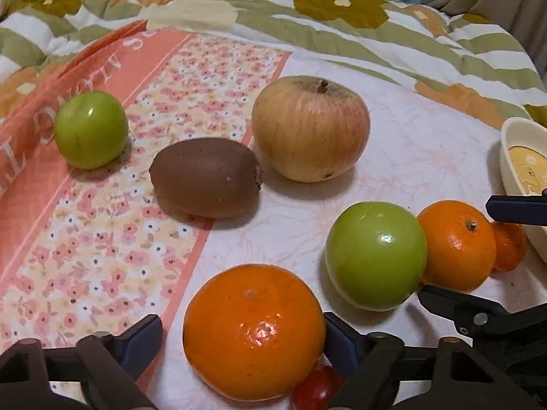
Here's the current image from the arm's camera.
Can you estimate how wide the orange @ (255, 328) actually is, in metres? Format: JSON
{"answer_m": 0.058}

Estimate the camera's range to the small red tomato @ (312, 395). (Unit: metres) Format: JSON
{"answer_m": 0.130}

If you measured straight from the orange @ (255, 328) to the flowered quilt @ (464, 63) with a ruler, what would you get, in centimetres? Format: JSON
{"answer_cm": 89.1}

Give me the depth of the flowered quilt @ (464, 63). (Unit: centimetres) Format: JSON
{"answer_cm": 61.3}

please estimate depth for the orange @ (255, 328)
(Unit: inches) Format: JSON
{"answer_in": 4.8}

